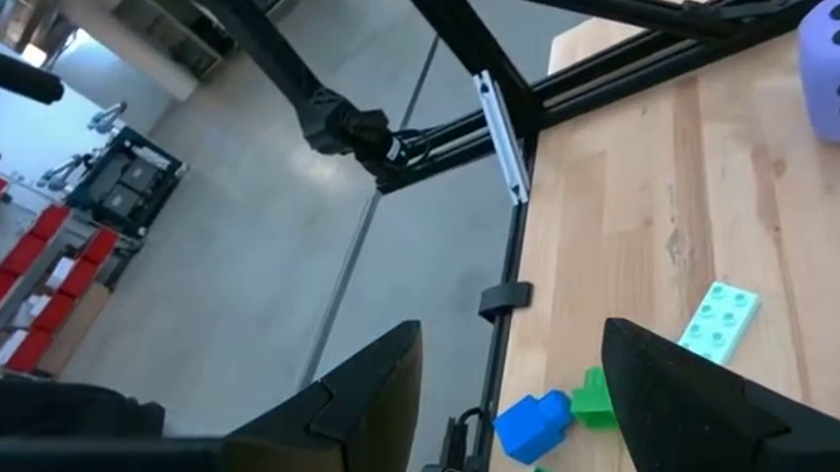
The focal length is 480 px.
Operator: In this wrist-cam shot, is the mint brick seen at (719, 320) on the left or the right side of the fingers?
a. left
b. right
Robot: b. right
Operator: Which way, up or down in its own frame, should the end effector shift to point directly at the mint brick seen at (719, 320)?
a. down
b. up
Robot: a. down
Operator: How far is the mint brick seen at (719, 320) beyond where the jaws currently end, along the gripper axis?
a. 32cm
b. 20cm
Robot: b. 20cm
